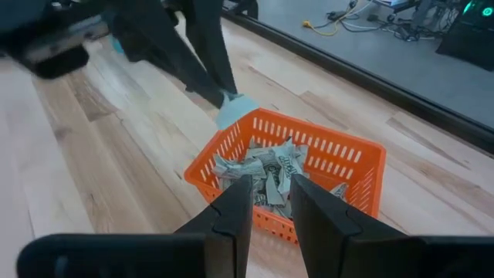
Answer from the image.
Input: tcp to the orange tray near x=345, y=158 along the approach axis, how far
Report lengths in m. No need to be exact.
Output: 0.14 m.
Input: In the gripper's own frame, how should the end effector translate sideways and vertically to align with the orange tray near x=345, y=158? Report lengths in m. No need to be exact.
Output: 0.09 m to the right and 0.05 m down.
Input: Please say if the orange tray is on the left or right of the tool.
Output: Right.
